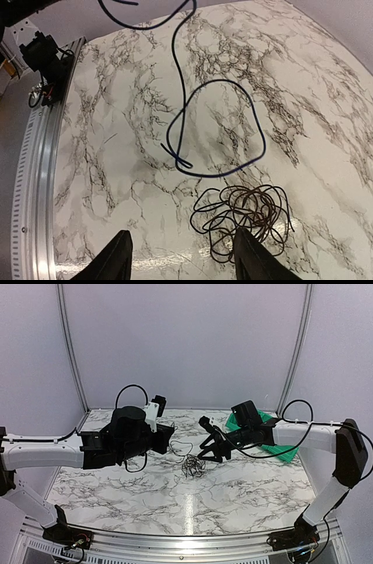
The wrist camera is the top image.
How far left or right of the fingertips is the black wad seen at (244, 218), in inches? 3.1 in right, roughly.
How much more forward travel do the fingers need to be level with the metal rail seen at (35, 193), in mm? 163 mm more.
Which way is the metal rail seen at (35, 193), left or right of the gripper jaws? Left, that's it.
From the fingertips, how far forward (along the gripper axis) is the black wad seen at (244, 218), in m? Estimated 0.099 m.
